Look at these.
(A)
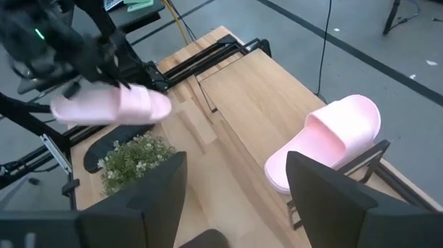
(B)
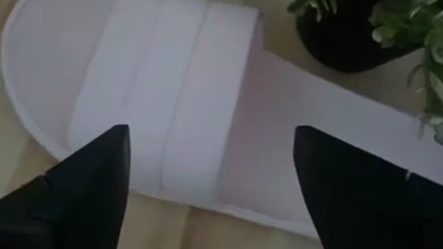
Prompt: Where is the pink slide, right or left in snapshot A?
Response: Right.

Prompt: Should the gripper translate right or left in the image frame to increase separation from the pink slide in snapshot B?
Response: Right.

